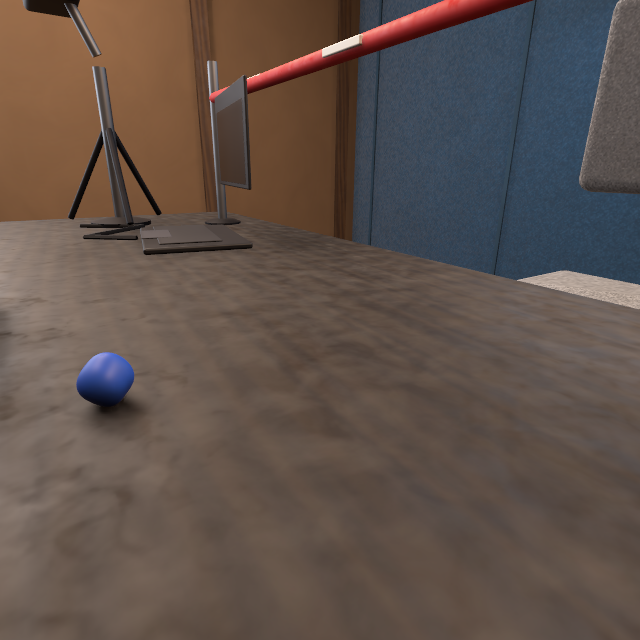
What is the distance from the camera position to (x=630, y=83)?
1292 millimetres

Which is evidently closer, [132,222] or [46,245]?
[46,245]

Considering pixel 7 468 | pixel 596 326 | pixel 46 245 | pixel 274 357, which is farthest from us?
pixel 46 245

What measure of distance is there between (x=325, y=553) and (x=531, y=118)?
2617 mm

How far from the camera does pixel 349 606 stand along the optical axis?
18.6 centimetres

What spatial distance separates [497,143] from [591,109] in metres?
0.51

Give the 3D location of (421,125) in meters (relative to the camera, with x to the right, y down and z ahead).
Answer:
(0.691, -1.324, 2.882)

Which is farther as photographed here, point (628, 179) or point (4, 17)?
point (4, 17)

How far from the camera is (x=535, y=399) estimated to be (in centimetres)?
35.5

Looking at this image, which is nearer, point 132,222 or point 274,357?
point 274,357

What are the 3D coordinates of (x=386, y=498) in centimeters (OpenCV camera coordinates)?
(3.9, 10.4, 24.7)

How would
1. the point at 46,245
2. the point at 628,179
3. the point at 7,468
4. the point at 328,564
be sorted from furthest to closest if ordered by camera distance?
1. the point at 628,179
2. the point at 46,245
3. the point at 7,468
4. the point at 328,564

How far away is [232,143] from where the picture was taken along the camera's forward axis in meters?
1.04

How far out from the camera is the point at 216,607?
18.5cm

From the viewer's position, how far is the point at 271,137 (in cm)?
309.1

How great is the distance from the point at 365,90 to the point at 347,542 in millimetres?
3616

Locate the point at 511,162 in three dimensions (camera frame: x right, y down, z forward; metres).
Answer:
(1.079, -0.888, 2.386)

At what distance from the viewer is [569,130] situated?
6.916ft

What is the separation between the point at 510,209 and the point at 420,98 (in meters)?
1.03

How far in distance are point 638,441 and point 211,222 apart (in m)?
1.31

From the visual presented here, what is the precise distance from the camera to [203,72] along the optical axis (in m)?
2.70

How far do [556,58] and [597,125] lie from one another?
1007 millimetres

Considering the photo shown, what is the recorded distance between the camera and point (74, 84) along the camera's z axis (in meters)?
2.39
